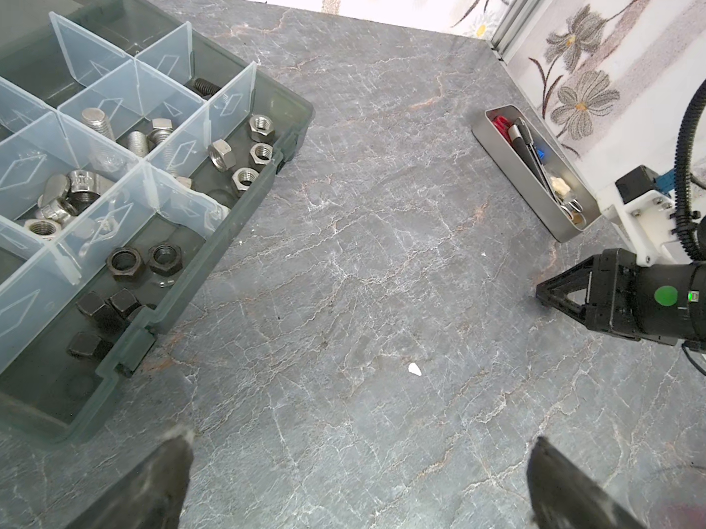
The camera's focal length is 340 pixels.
- Between point 152,178 and point 238,272, how far is it? (in millimetres)
= 88
- Along the viewing direction, how far away is point 152,178? (in millimetres)
= 239
- camera to point 625,448 distance pls
(in millimetres)
= 335
- How much larger is the depth of point 530,163 than that of point 337,492? (in millimetres)
= 229
- dist point 625,448 to point 460,355? (in millimetres)
= 195
- What's the depth of point 238,272 in this frame? (in millimetres)
= 279
- Along the viewing direction, how far away is point 460,355? (in millimetres)
= 317
